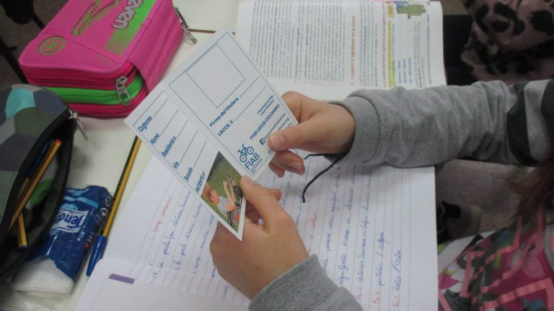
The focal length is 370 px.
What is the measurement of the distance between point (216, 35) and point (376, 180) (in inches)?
11.6

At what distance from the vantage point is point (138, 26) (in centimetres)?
59

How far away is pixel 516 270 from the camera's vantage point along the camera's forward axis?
0.48 meters

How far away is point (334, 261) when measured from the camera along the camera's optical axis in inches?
17.7

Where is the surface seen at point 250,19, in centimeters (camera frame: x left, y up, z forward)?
(5, 25, 69)

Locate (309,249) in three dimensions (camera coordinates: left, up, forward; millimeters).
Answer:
(-40, -116, 461)

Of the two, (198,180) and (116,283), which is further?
(116,283)

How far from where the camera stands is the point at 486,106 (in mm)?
543

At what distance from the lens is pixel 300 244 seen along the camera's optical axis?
0.40m

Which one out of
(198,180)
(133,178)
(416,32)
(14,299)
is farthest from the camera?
(416,32)

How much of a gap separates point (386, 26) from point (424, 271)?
431 mm

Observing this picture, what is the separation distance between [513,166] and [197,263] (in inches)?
26.0

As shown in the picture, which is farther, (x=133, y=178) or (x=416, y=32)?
(x=416, y=32)

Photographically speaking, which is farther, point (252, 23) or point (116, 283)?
point (252, 23)

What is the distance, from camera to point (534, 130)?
497 millimetres

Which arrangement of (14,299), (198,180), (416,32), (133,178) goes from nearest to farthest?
(198,180), (14,299), (133,178), (416,32)

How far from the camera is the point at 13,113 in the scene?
0.48 meters

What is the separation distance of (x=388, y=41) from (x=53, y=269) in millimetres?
606

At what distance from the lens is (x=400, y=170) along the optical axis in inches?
20.8

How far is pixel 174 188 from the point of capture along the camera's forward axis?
523 millimetres

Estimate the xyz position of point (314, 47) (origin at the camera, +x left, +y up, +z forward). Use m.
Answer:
(-0.07, 0.19, 0.66)

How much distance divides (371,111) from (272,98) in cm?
16

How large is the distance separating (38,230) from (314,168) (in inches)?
14.1
